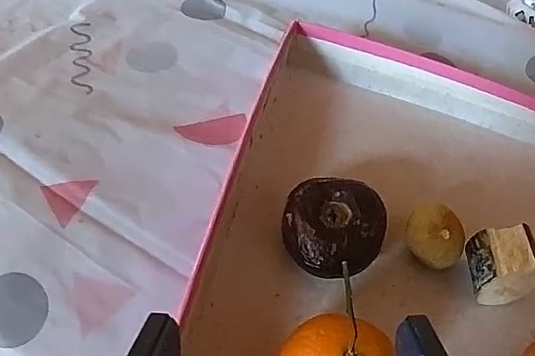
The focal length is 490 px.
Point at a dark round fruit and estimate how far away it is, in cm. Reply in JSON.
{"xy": [335, 220], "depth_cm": 18.9}
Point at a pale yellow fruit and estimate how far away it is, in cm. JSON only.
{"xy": [432, 231], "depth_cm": 19.9}
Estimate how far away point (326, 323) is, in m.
0.153
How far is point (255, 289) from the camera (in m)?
0.188
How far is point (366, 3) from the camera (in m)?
0.334
